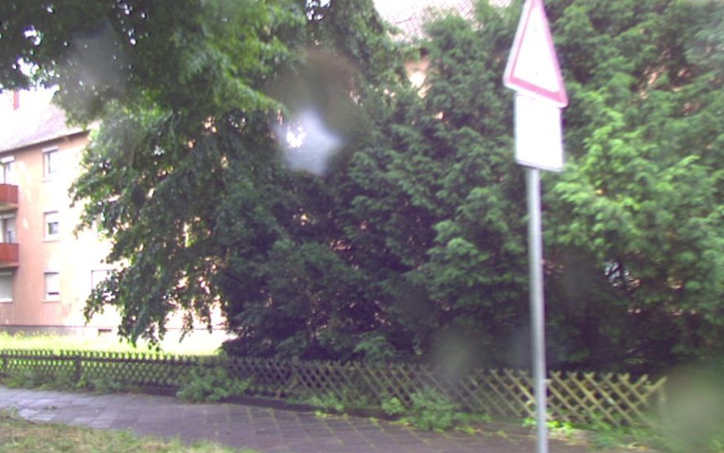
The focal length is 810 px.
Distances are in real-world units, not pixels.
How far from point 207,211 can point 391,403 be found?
7679 mm

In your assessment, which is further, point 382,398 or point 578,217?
point 382,398

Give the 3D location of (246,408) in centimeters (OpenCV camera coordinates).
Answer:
(-167, 256, 1141)

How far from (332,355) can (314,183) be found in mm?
2808

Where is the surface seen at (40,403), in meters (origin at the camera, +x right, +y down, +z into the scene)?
(-5.14, 2.73, 12.23)

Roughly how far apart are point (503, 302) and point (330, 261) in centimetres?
345

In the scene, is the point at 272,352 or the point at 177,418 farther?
the point at 272,352

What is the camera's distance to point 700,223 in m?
8.64

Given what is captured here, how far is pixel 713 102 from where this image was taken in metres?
10.7

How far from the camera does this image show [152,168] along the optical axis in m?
17.9

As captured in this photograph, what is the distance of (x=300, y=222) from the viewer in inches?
587

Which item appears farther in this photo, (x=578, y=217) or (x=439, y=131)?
(x=439, y=131)

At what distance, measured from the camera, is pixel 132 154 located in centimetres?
1796

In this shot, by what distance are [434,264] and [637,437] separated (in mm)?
3482

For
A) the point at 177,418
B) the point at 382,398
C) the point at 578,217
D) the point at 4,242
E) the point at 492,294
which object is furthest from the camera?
the point at 4,242

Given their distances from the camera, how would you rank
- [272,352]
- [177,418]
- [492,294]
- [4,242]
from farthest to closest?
1. [4,242]
2. [272,352]
3. [177,418]
4. [492,294]

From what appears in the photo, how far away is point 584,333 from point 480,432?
206cm

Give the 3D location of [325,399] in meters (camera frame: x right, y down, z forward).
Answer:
(-0.53, 2.39, 11.44)

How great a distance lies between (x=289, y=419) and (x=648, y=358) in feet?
18.7

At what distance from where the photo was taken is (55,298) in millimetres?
38395

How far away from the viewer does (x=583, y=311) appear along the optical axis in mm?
10432

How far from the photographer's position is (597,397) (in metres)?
8.90

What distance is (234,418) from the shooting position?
10.6 m
